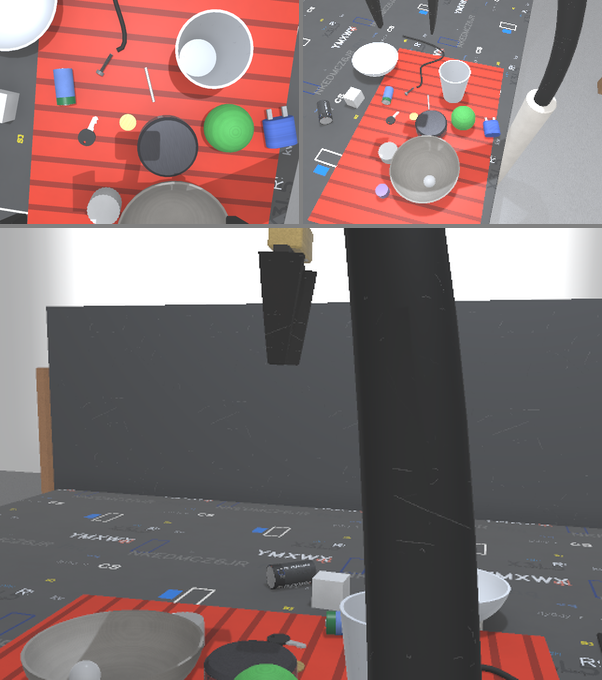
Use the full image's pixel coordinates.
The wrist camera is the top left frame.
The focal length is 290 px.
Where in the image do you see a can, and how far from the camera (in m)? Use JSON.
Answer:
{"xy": [167, 146], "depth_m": 0.391}

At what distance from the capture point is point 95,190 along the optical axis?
43.3cm

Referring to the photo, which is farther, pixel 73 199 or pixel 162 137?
pixel 73 199

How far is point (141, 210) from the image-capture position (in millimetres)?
427

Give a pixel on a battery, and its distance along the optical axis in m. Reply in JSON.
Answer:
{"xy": [64, 86], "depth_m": 0.392}

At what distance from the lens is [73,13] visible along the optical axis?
0.407 metres

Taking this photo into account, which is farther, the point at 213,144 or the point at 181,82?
the point at 181,82

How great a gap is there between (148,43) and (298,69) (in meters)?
0.224

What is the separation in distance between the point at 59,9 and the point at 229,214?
39.6 centimetres

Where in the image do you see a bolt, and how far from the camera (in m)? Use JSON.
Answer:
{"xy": [104, 65], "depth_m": 0.407}

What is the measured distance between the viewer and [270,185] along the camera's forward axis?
1.424 feet

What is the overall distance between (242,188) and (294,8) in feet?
0.900

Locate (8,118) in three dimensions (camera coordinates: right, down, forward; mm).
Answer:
(-198, 10, 402)

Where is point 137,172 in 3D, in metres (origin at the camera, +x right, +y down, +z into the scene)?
(-0.018, 0.091, 0.431)

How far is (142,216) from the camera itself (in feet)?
1.415

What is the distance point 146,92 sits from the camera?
419mm

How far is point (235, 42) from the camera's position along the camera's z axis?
33.9cm

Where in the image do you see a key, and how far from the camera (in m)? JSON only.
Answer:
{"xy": [88, 133], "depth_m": 0.421}

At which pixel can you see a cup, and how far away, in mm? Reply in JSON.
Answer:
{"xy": [214, 49], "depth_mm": 409}

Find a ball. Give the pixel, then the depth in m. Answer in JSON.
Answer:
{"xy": [228, 128], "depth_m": 0.359}

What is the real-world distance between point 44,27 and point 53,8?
28 mm

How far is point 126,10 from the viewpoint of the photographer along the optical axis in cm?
40.7
